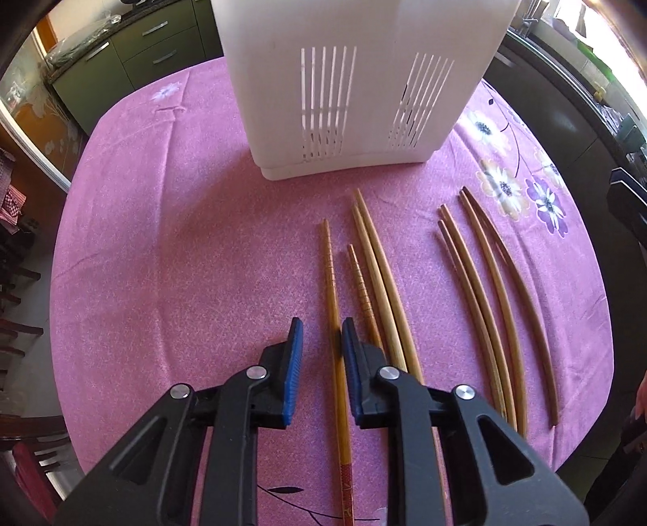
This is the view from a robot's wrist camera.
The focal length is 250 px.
> Point (x=176, y=261) to point (x=381, y=283), how far? (in millimetres) Return JSON.
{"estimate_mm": 128}
> Which is the far one, the white slotted utensil holder located at (x=364, y=81) or point (x=166, y=135)? Return JSON.
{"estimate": "point (x=166, y=135)"}
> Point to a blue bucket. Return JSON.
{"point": null}
> what is distance of point (x=469, y=267) to the camera
(in millimetres) Return JSON.
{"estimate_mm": 144}
